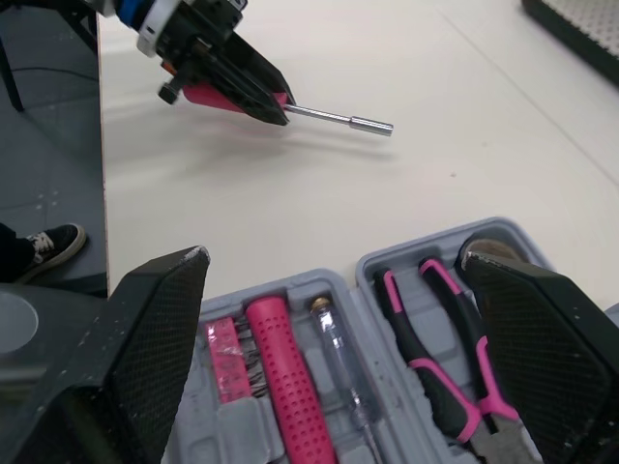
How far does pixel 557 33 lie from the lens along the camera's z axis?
425 millimetres

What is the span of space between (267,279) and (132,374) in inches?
7.54

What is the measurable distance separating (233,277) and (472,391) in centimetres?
15.9

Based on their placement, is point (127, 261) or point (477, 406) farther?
point (127, 261)

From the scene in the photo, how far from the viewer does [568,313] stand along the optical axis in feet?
0.214

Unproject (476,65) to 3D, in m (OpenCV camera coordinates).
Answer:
(0.178, -0.182, 0.397)

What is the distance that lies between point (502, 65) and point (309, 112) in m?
0.244

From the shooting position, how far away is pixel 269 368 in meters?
0.203

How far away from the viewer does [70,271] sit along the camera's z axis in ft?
3.380

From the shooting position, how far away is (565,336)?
0.064 metres

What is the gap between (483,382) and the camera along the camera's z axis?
0.652 feet

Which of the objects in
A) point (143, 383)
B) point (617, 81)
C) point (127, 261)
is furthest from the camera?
point (617, 81)

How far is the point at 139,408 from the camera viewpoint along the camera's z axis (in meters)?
0.062

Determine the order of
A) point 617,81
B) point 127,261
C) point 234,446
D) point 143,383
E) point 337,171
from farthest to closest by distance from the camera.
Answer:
point 617,81 > point 337,171 > point 127,261 > point 234,446 > point 143,383

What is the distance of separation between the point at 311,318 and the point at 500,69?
13.73 inches

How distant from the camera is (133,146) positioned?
1.055ft

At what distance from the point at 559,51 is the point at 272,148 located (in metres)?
0.360

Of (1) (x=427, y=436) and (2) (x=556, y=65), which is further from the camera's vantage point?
(2) (x=556, y=65)

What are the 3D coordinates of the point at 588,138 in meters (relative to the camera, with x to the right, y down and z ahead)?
(0.259, -0.089, 0.343)

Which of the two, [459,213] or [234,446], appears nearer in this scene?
[234,446]

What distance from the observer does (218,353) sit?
0.681ft

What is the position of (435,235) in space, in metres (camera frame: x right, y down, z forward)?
(0.083, 0.000, 0.247)

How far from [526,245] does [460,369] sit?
0.097m
